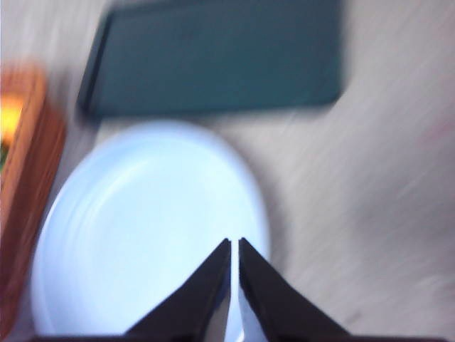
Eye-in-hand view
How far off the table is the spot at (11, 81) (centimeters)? ~5.9 cm
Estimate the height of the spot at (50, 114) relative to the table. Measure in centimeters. ~3.5 cm
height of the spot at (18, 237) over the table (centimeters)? ~2.9 cm
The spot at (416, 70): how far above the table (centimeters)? ~0.0 cm
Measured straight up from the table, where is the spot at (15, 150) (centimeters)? ~5.9 cm
